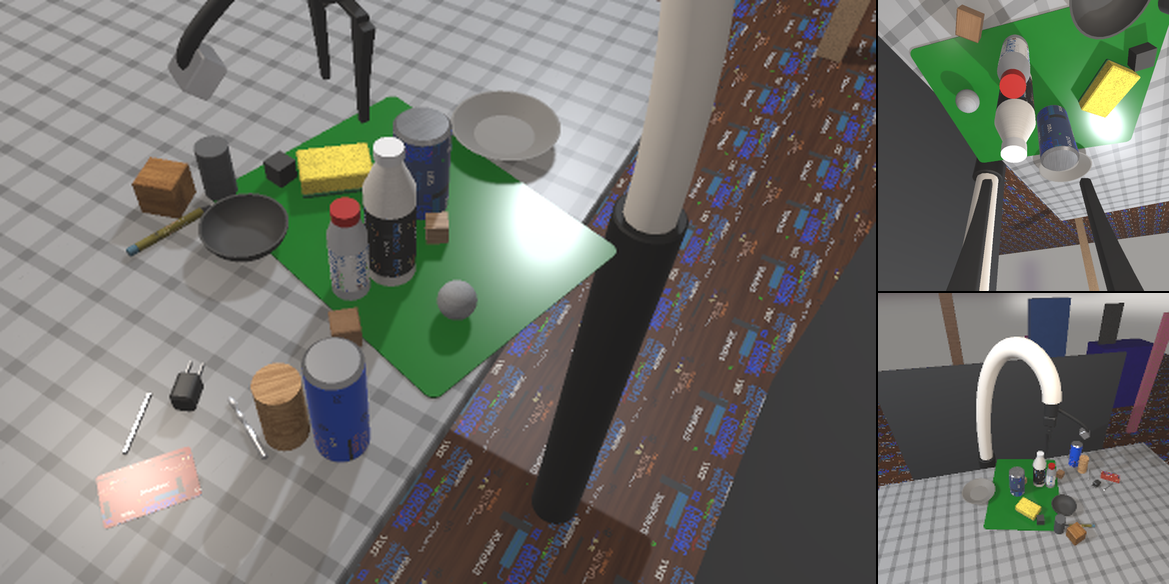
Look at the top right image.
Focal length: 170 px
Prompt: The sponge near column 1107, row 88 is how far from the camera?
A. 1310 millimeters
B. 295 millimeters
C. 797 millimeters
D. 485 millimeters
Response: B

Prompt: Is the cube near column 969, row 23 located more distant from the camera compared to the ball near column 967, row 100?
A. Yes
B. No
Response: B

Prompt: Is the separation between the bottle near column 1016, row 123 and the camera under 100 millimeters?
A. Yes
B. No
Response: B

Prompt: Determine whether the can near column 1056, row 139 is positioned at a distance of less than 610 millimeters from the camera.
A. No
B. Yes
Response: B

